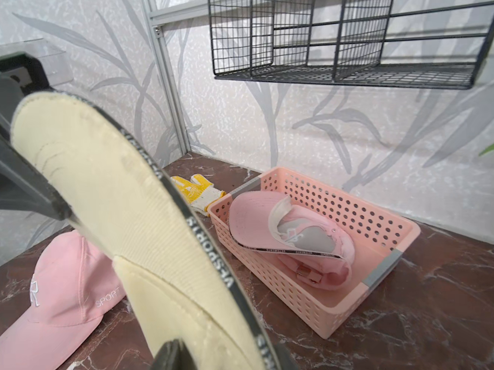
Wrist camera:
Seen from the wrist camera, the pink basket at 384,233 is offset from the fingertips by 27 cm to the right.
For alignment with the pink cap at 74,290, the direction of travel is left.
The approach depth from the fingertips to the pink cap at 74,290 is about 24 cm.
